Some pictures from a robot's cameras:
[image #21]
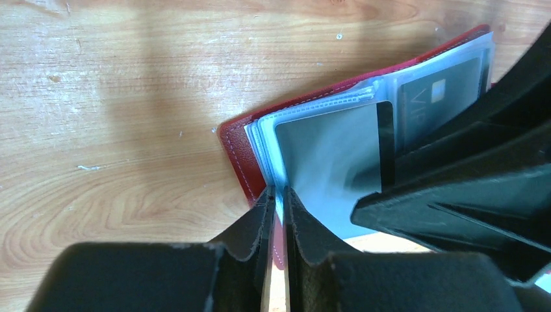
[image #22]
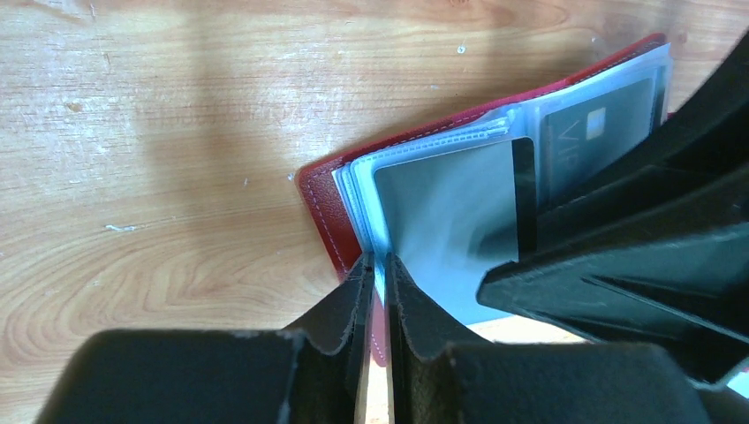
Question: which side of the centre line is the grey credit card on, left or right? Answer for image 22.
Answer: right

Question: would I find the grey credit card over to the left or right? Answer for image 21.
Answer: right

